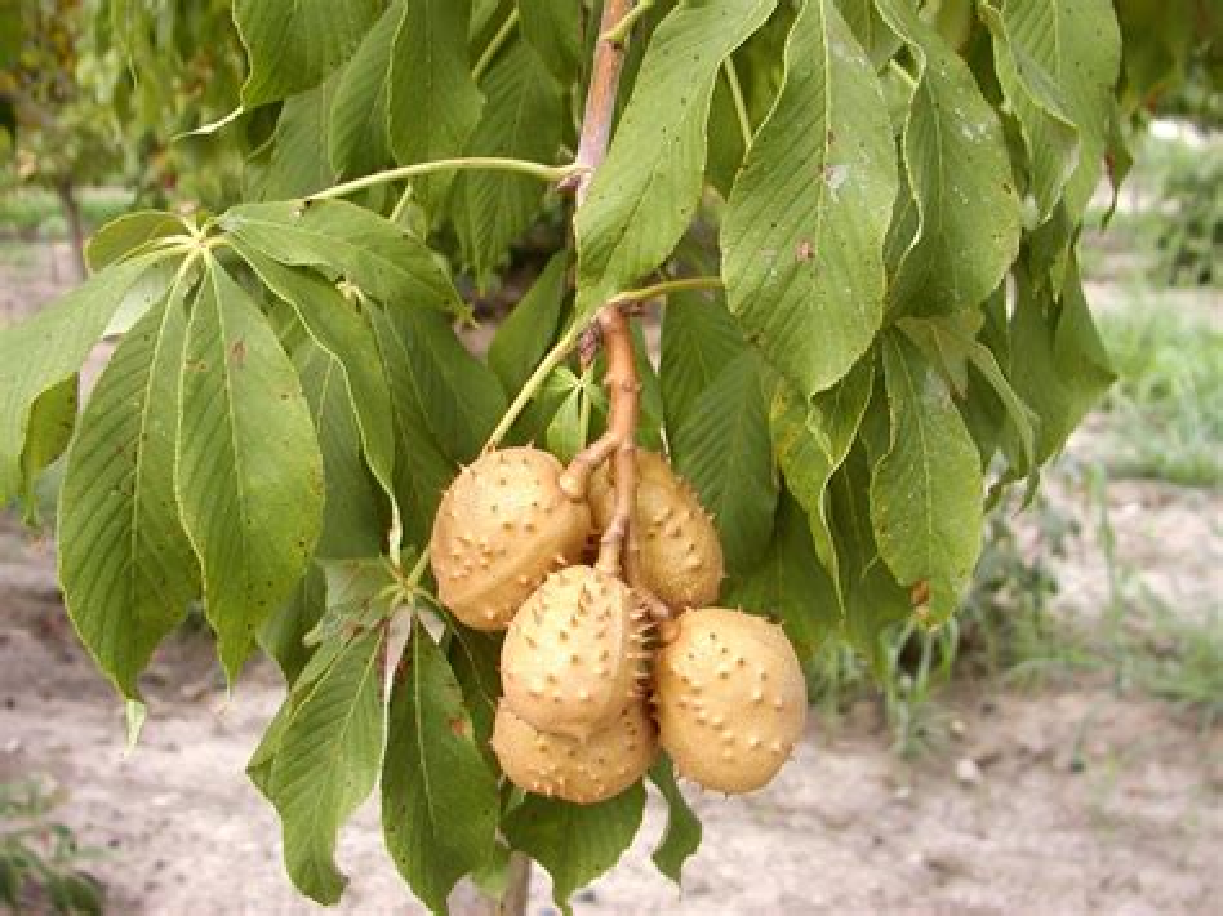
Give me the direct distance from the spiky seed capsule at (728, 703) to the buckeye fruit at (504, 535). Roughly is fine.
3 inches
Would you mind estimating how wide the buckeye fruit at (504, 535) is? Roughly is fine.
2 inches
Jaw opening for the cluster of buckeye fruit at (612, 633)? Roughly is fine.
4 inches
